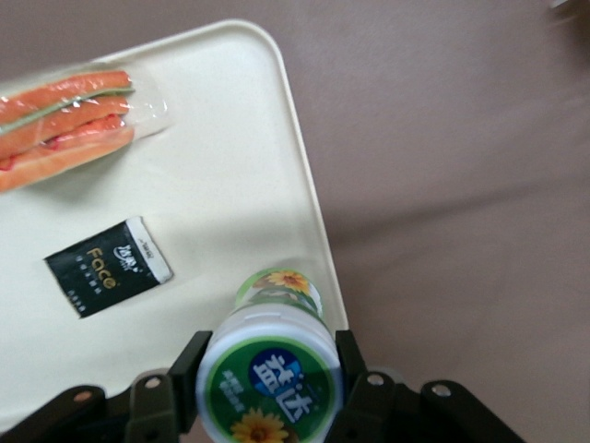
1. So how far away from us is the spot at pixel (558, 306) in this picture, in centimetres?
28.5 cm.
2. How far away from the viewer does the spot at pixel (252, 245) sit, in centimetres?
28.1 cm.
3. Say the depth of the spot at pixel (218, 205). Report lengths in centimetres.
27.5 cm.
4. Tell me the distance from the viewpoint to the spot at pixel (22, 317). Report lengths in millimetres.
301 mm.
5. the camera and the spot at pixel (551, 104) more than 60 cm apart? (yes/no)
No.
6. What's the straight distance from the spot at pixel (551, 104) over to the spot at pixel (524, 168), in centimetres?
4.8 cm.
